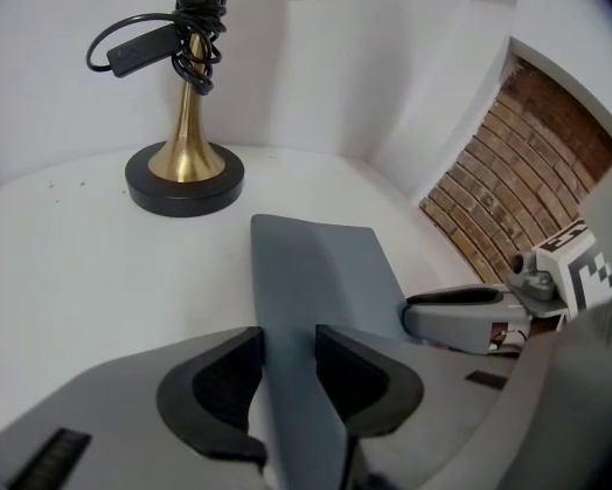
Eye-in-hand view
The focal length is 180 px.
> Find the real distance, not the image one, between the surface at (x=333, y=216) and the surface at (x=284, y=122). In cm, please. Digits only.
21.0
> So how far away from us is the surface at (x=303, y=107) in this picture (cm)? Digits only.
27.8
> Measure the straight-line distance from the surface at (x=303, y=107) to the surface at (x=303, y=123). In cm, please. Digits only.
3.4
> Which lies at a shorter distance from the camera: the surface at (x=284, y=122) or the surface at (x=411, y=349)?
surface at (x=411, y=349)
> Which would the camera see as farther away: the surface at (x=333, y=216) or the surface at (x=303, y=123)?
surface at (x=303, y=123)
